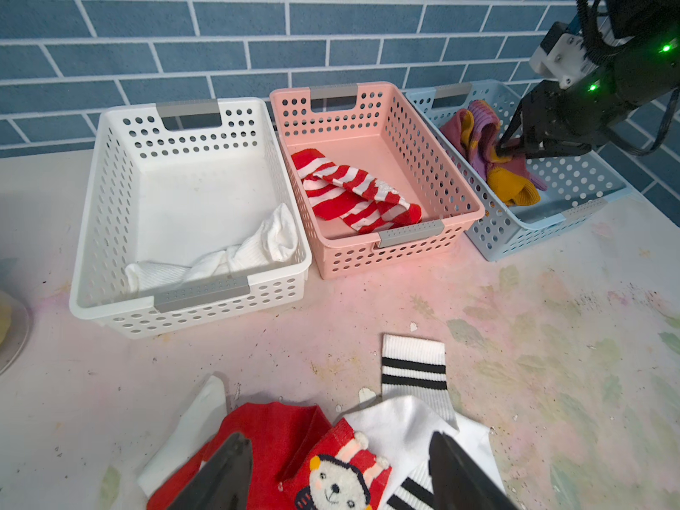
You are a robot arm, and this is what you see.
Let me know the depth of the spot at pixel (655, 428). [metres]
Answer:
0.308 m
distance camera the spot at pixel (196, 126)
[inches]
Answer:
17.2 in
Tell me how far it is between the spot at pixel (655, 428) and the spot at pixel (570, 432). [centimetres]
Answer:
10.8 cm
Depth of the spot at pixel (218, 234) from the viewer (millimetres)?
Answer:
390 mm
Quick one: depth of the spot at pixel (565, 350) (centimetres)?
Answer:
34.9 cm
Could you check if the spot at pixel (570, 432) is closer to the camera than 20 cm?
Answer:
no
